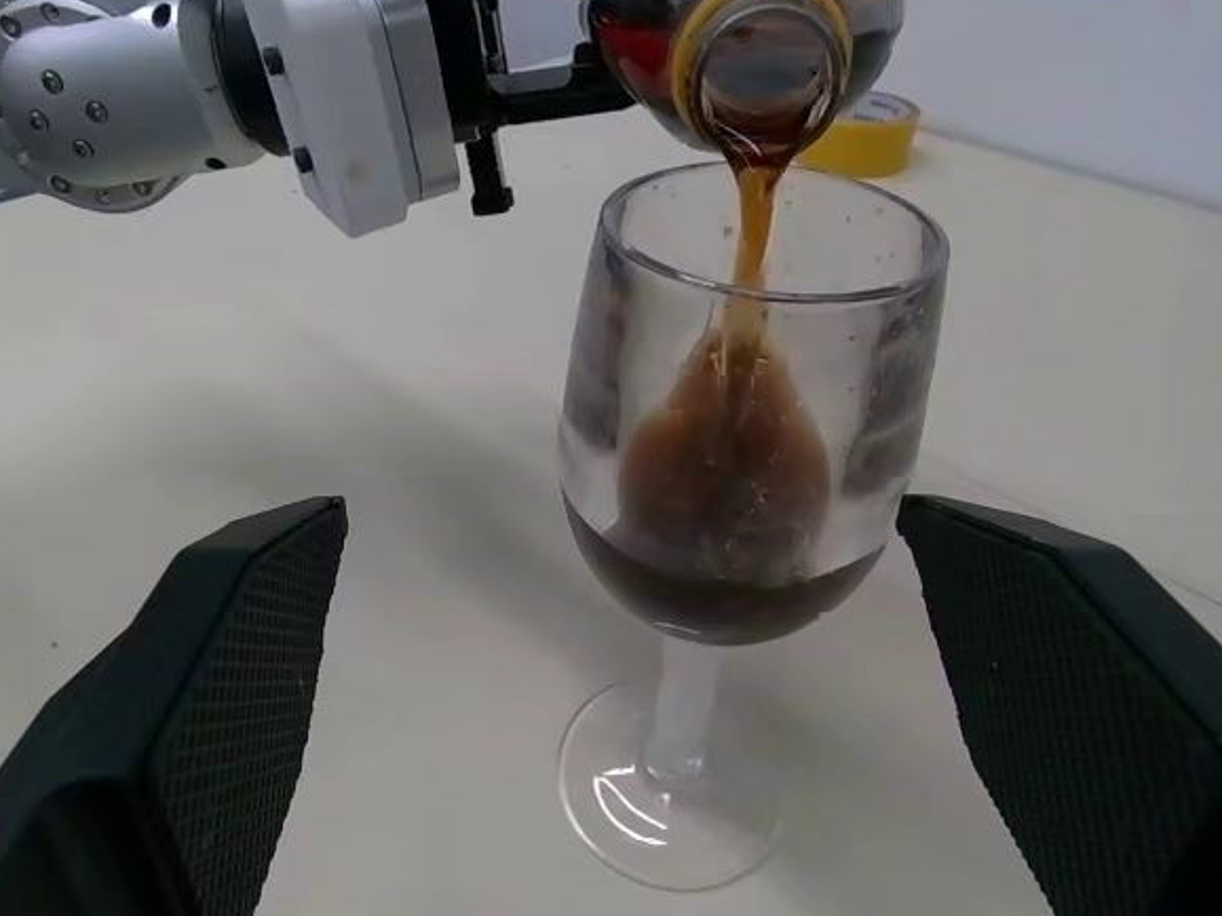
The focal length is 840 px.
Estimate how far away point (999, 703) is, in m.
0.082
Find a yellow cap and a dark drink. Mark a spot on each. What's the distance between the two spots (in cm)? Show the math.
Yellow cap: pixel (870, 142), depth ~ 60.7 cm
Dark drink: pixel (701, 611), depth ~ 16.3 cm
Offset in the image plane ~ 33.2 cm
Depth offset = 60.7 - 16.3 = 44.4 cm
Distance = sqrt(offset in the image plane**2 + depth offset**2) = sqrt(33.2**2 + 44.4**2) = 55.4 cm
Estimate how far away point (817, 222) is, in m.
0.164
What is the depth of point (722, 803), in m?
0.247
